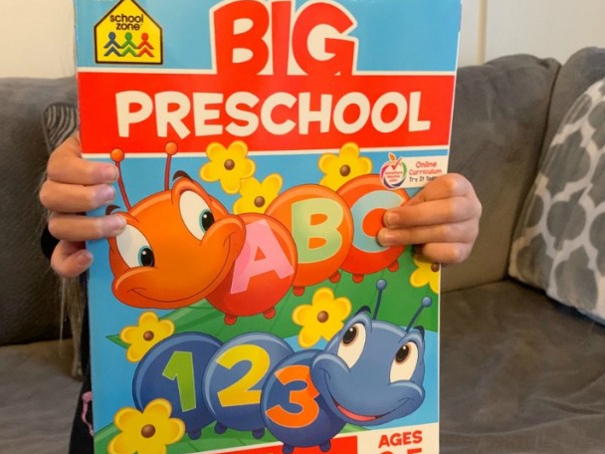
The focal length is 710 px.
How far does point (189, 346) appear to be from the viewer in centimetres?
55

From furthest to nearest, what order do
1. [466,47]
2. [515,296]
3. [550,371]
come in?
[466,47], [515,296], [550,371]

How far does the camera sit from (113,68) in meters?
0.50

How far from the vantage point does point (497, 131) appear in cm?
130

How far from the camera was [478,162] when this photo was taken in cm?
128

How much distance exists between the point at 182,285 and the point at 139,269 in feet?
0.12

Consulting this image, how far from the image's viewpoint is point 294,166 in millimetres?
547

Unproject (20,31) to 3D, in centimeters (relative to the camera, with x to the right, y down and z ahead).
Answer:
(-51, -36, 128)

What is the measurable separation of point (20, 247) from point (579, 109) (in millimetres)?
967

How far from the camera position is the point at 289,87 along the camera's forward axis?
21.1 inches

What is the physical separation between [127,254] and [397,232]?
0.21 metres

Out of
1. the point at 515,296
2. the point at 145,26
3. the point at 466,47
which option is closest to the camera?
the point at 145,26

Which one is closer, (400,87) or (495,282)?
(400,87)

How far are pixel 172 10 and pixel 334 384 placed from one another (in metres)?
0.32

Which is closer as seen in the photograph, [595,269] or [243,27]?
[243,27]

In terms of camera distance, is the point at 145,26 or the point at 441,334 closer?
the point at 145,26

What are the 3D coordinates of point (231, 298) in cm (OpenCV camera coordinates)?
(-6, 6, 55)

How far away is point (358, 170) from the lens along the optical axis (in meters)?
0.56

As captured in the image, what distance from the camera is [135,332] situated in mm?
534

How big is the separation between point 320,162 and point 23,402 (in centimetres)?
63

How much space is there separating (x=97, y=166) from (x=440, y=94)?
273mm

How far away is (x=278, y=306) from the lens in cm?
56

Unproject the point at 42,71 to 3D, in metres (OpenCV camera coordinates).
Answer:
(-0.49, -0.29, 1.31)
